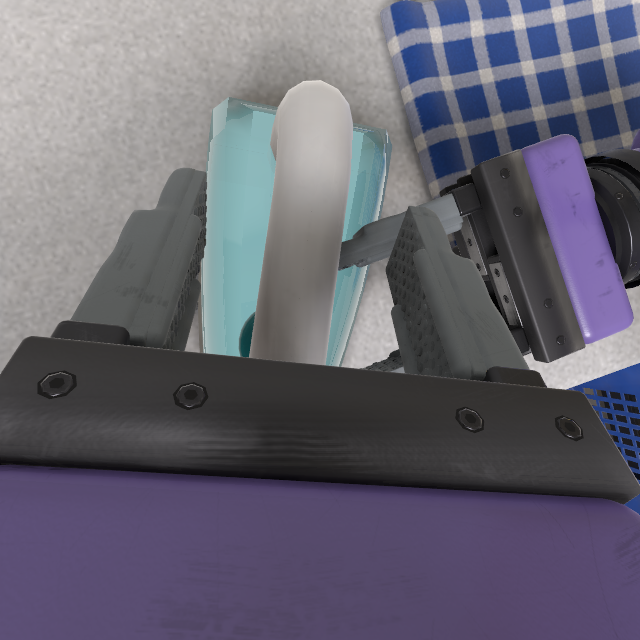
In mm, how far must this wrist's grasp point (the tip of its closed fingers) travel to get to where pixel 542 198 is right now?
114

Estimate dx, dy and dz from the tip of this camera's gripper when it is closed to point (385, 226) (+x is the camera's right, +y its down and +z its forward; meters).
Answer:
(0.035, -0.009, 0.043)

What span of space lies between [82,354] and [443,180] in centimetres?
28.3

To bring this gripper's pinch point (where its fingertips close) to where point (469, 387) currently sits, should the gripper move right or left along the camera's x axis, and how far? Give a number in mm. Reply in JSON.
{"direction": "right", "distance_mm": 31}

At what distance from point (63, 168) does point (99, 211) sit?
0.034m

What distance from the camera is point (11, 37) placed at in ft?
0.872

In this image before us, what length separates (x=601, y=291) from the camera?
0.634 feet

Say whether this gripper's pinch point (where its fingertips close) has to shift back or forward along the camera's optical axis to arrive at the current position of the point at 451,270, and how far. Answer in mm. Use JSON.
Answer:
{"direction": "back", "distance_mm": 32}

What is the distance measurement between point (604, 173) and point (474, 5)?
0.631ft

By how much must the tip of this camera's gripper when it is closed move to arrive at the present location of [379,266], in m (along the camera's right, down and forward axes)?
(0.048, -0.005, 0.155)

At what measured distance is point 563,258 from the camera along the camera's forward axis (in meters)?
0.192

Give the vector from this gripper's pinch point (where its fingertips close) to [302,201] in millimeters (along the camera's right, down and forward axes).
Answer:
(-1, -8, 0)

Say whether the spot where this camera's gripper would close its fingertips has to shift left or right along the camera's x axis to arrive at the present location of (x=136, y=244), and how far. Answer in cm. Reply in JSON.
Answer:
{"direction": "left", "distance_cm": 3.8}

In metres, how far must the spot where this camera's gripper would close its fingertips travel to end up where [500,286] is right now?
0.111

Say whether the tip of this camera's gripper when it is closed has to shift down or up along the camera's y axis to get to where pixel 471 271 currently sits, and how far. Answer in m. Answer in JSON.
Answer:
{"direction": "down", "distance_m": 0.020}

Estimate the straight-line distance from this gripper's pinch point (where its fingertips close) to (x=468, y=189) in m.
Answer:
0.090

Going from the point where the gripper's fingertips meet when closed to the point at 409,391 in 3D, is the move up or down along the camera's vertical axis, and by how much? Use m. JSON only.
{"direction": "down", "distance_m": 0.045}

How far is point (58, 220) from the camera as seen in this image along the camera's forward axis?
27.2 centimetres

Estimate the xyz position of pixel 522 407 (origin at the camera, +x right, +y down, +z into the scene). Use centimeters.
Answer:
(3.4, 1.5, 7.2)

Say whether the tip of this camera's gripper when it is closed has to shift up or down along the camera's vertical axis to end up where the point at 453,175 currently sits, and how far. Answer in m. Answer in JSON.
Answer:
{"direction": "up", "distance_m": 0.067}
